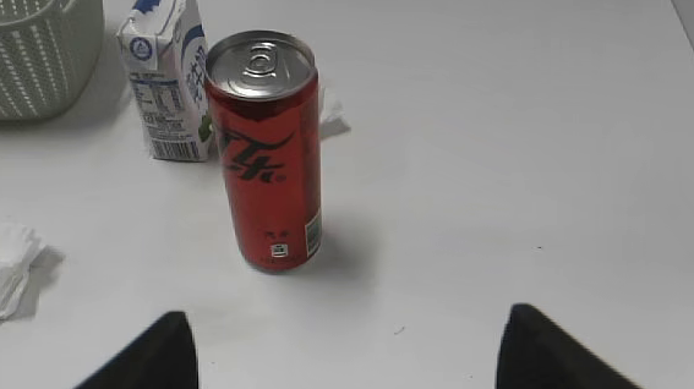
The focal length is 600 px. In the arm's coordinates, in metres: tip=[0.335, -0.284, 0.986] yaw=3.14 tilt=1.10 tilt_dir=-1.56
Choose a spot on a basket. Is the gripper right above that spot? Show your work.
Basket: at (45, 33)
Going straight down, the gripper lands: below the picture
Gap right in the picture: about -0.189 m
Gap up in the picture: about 0.283 m
Picture right, in the arm's axes = (cos(yaw), sin(yaw)) = (cos(3.14), sin(3.14)) = (-1.000, 0.002)
Picture up, in the arm's axes = (-sin(yaw), cos(yaw)) = (-0.002, -1.000)
Move = gap right * picture right + gap up * picture up = -0.189 * (-1.000, 0.002) + 0.283 * (-0.002, -1.000) = (0.188, -0.283) m
Goal = tip + move = (0.335, -0.284) + (0.188, -0.283) = (0.523, -0.567) m
Length of the move = sqrt(0.188^2 + (-0.283)^2) = 0.340 m
Lined up (within 0.02 m)? 0.340 >= 0.02, so no
